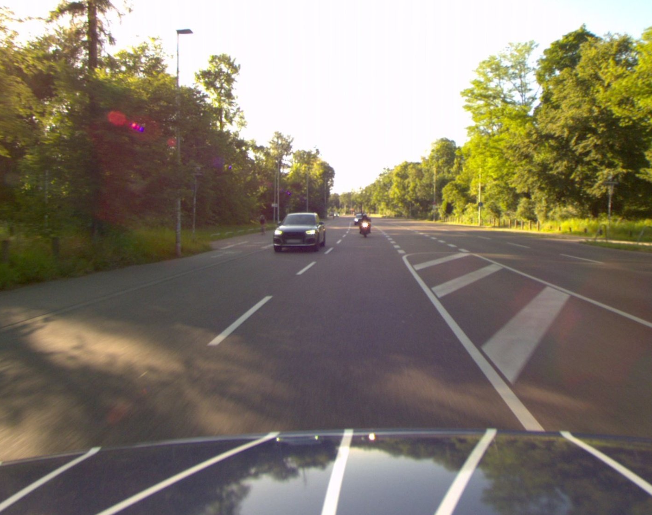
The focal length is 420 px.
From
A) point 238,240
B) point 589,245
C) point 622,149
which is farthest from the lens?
point 622,149

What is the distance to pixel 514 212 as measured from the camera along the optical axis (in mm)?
47547

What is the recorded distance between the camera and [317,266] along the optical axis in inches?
543

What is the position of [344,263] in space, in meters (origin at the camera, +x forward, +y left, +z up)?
(14.30, -0.68, -0.18)

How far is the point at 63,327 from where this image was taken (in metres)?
6.76

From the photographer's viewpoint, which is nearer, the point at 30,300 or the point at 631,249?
the point at 30,300

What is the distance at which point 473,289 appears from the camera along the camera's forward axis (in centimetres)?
911

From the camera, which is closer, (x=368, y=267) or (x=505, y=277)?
(x=505, y=277)

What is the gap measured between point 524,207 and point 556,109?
10162 millimetres

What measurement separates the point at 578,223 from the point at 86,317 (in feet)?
108

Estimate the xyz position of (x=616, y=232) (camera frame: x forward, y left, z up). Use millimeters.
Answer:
(25902, -18631, 1645)

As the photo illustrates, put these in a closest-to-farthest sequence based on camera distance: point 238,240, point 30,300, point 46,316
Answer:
point 46,316, point 30,300, point 238,240

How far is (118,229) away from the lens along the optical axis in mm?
16426

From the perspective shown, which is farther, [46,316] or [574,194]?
[574,194]

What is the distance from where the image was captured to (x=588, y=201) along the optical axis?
115 ft

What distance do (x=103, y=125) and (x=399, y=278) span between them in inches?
353

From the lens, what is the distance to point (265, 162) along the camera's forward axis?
77.6 m

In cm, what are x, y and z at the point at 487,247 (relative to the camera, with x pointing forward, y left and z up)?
(1853, -728, 47)

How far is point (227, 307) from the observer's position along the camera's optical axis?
793 centimetres

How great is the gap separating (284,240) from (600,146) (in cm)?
2895

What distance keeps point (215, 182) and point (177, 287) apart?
28.2 meters

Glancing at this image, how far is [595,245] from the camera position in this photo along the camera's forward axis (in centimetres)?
1815

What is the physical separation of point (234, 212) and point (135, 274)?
120ft
